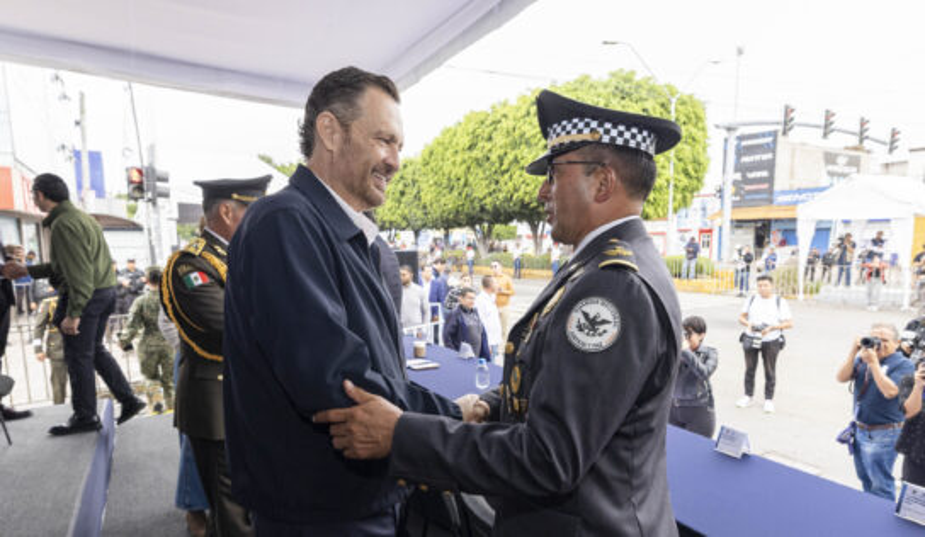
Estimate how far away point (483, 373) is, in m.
3.674
